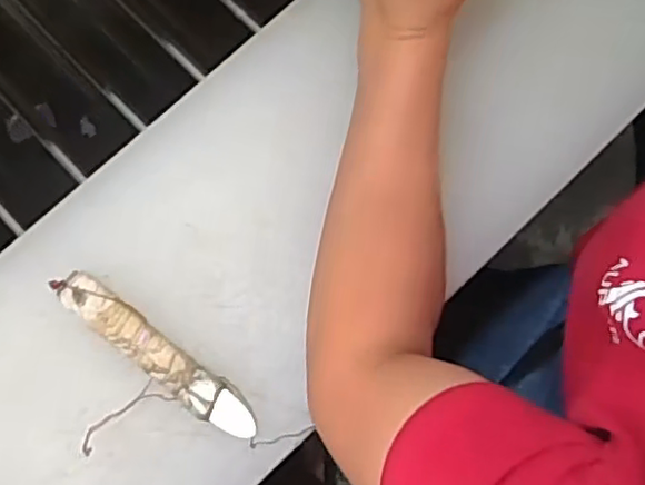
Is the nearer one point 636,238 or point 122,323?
point 636,238

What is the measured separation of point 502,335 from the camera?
66.7cm

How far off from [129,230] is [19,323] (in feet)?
0.33

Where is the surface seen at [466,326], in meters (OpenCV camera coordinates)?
(0.138, 0.080, 0.678)

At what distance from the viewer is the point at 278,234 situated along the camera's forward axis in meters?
0.51

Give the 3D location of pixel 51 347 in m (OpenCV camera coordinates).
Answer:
(-0.189, 0.073, 0.493)

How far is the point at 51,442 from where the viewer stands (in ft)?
1.58

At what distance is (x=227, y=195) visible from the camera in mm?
507

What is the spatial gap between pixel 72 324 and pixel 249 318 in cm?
12.4

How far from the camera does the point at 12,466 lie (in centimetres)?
47.7

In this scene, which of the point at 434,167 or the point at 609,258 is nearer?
the point at 609,258

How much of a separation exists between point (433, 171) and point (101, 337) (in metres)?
0.25

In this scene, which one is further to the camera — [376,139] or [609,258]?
[376,139]

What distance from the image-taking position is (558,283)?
68.4 cm

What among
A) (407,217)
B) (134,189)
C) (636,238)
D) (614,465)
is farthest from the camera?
(134,189)

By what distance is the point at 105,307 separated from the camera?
483mm

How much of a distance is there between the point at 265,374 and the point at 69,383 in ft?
0.45

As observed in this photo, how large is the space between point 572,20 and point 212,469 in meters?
0.42

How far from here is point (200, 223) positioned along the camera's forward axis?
0.51 meters

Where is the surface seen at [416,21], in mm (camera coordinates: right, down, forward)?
(60, -140, 451)

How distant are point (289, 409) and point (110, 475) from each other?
0.421 feet

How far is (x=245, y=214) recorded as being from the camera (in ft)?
1.66

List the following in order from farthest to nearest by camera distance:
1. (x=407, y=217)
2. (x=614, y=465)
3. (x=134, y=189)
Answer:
1. (x=134, y=189)
2. (x=407, y=217)
3. (x=614, y=465)
